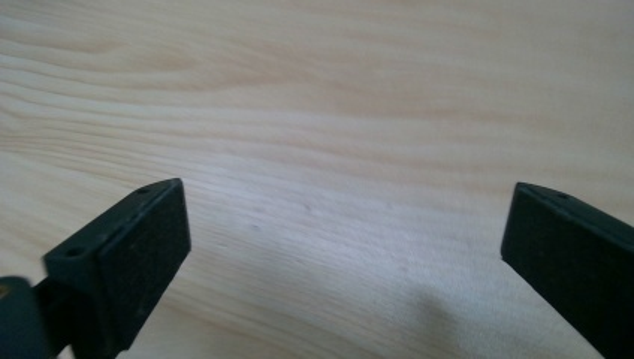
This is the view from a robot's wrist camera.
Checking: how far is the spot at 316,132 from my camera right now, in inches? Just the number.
6.1

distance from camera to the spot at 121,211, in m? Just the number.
0.072

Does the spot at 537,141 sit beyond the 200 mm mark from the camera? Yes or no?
No

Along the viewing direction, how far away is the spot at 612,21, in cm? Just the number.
20.7

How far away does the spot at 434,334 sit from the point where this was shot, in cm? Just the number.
11.0

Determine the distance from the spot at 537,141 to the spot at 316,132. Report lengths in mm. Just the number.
106

